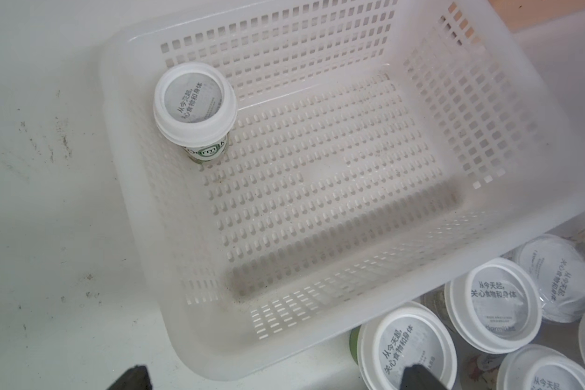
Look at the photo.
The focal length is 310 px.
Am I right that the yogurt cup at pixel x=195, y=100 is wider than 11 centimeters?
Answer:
No
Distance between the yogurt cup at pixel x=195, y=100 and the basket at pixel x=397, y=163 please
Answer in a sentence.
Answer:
The distance from the yogurt cup at pixel x=195, y=100 to the basket at pixel x=397, y=163 is 23 centimeters.
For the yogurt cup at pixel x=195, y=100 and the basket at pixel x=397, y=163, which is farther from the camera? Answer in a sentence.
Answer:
Of the yogurt cup at pixel x=195, y=100 and the basket at pixel x=397, y=163, the one sitting further away is the basket.
